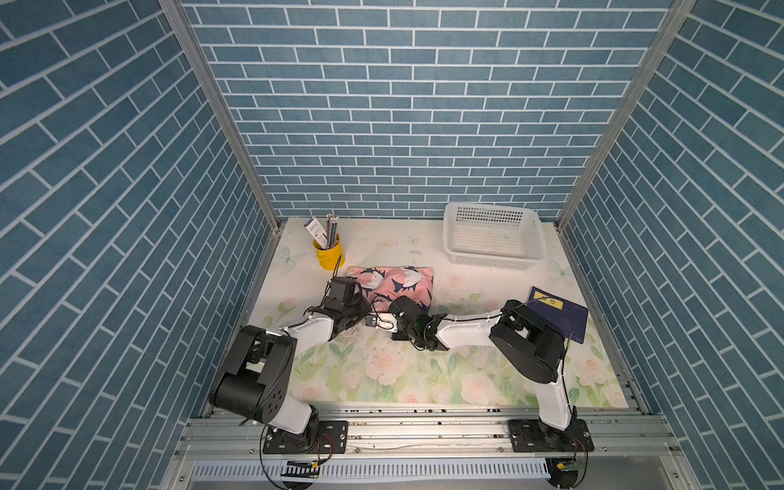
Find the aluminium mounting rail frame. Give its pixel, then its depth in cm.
(400, 433), 76.6 cm
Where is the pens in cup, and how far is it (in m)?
(331, 221), 0.996 m
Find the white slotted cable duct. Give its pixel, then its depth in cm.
(246, 471), 71.0 cm
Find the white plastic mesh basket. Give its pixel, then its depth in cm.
(487, 236), 119.0 cm
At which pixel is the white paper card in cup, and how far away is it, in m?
(312, 225), 0.985 m
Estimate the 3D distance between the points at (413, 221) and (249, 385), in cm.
90.1
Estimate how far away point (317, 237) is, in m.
1.017
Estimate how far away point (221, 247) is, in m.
0.910
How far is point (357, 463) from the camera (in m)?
0.719
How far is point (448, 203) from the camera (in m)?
1.166
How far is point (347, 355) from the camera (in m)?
0.886
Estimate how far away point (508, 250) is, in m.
1.147
